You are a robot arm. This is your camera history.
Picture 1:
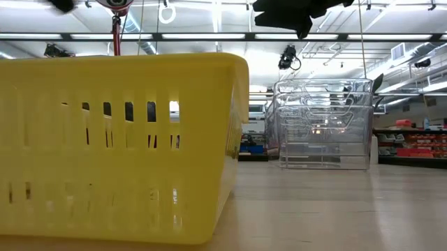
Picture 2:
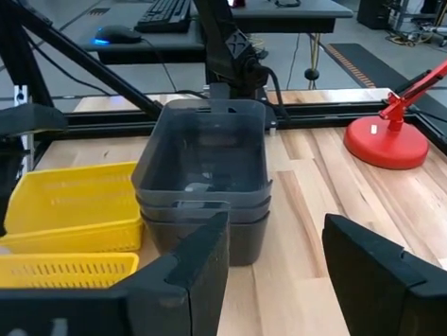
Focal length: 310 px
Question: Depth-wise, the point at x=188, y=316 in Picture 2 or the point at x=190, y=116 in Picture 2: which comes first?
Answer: The point at x=188, y=316 in Picture 2

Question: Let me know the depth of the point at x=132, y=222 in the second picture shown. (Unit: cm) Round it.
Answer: Approx. 35 cm

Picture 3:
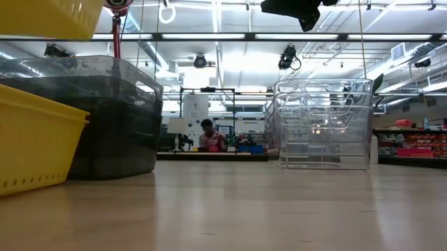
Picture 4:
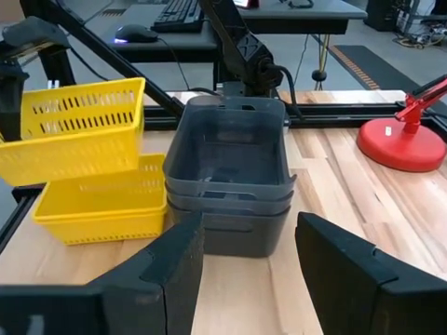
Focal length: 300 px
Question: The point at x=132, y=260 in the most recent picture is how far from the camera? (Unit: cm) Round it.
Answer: Approx. 7 cm

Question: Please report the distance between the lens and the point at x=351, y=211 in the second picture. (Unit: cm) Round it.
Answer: Approx. 43 cm

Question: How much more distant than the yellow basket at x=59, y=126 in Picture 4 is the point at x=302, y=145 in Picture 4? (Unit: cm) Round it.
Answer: Approx. 20 cm

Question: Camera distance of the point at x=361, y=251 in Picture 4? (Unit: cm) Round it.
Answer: Approx. 7 cm

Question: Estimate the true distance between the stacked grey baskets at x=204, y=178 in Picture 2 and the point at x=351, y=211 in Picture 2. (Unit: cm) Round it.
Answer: Approx. 23 cm

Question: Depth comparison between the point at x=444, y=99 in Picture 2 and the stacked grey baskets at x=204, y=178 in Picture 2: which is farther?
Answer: The point at x=444, y=99 in Picture 2

